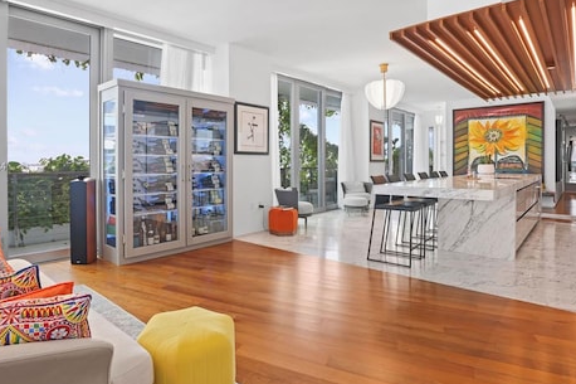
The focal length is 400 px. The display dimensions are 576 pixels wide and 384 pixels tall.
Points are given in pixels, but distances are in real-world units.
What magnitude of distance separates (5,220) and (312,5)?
4.09 meters

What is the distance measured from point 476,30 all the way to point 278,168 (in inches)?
158

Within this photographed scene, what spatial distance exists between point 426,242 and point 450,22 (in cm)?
306

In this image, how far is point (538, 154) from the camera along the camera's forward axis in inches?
356

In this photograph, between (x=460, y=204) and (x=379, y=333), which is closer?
(x=379, y=333)

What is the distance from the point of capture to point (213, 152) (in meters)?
5.59

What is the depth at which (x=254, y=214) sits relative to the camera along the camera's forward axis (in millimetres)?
6508

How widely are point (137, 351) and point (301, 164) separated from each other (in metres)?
6.79

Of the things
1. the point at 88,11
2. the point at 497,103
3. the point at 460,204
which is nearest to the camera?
the point at 88,11

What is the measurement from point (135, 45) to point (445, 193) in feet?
14.1

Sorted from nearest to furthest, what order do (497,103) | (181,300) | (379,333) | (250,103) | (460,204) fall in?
(379,333), (181,300), (460,204), (250,103), (497,103)

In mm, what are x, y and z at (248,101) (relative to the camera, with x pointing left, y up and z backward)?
(656, 1471, -6280)

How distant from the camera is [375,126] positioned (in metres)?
10.2

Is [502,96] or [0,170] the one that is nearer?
[0,170]

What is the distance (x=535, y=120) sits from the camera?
29.6 feet

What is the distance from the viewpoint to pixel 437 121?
11218 millimetres

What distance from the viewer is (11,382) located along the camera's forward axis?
108 cm

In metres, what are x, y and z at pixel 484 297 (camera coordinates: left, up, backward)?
(-1.62, -0.87, -3.56)

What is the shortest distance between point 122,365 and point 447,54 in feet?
15.4

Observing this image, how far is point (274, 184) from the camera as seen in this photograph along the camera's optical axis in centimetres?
727

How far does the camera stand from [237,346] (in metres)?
2.51

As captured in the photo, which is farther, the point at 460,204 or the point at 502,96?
the point at 502,96

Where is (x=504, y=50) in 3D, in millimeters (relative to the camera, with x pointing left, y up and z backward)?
(-2439, 1613, -4680)
